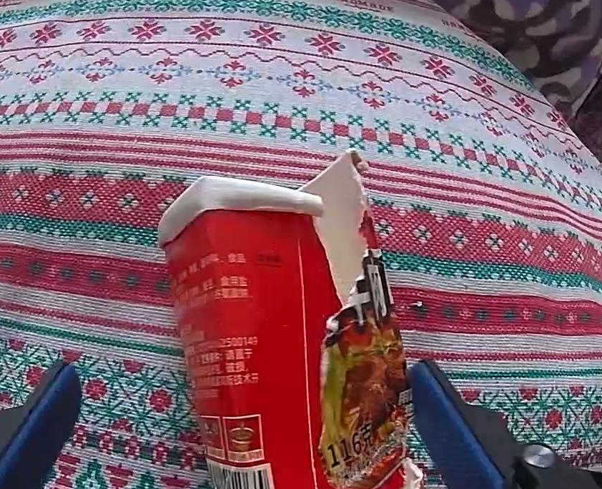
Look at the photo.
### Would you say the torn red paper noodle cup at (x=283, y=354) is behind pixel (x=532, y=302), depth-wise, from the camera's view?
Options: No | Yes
No

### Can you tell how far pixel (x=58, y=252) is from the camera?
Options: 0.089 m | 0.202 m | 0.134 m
0.134 m

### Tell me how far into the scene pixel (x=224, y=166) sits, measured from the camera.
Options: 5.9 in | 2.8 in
5.9 in

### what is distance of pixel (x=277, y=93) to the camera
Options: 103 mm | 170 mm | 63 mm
170 mm

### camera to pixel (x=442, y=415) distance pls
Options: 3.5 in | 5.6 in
3.5 in

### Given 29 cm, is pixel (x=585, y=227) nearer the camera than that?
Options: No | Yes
Yes

